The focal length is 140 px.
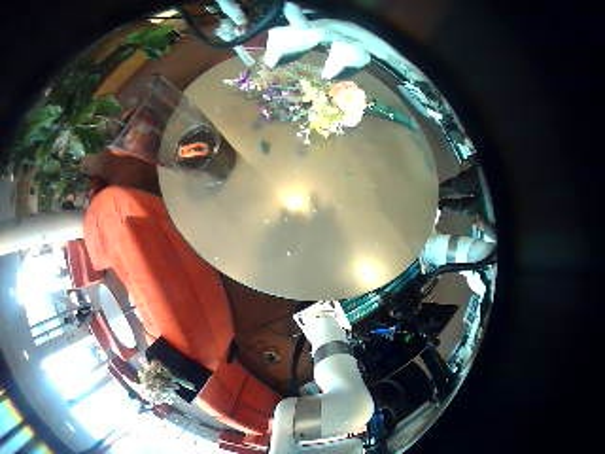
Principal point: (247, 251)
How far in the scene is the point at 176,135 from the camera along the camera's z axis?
146mm

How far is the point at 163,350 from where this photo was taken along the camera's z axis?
0.612 m

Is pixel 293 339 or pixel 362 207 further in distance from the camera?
pixel 293 339

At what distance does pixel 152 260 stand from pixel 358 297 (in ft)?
2.925

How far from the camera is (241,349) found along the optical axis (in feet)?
4.279

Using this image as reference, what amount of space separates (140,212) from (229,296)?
38.61 inches

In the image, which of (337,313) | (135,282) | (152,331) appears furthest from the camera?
(152,331)

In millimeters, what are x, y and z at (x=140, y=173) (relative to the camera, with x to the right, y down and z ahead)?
(-1288, -977, 1346)

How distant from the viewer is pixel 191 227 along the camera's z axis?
36.6cm

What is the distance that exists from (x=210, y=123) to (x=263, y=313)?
1246 mm

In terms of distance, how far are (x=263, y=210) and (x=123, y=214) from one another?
1263 millimetres

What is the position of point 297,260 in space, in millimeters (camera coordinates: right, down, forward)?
(116, 18, 301)

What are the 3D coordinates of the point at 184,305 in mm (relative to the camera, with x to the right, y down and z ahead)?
(-334, 295, 712)

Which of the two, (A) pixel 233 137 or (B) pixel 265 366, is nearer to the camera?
(A) pixel 233 137

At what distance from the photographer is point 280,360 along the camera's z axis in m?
1.194

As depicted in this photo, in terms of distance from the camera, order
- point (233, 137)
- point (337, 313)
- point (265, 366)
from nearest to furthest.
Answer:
point (233, 137)
point (337, 313)
point (265, 366)

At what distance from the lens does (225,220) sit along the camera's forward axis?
334 mm

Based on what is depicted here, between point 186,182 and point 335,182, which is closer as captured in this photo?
point 335,182

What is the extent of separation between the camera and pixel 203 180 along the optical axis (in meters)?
0.293

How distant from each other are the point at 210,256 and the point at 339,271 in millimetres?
312

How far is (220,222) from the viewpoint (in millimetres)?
339

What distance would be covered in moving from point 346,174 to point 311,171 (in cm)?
8.2

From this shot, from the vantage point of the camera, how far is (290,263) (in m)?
0.307
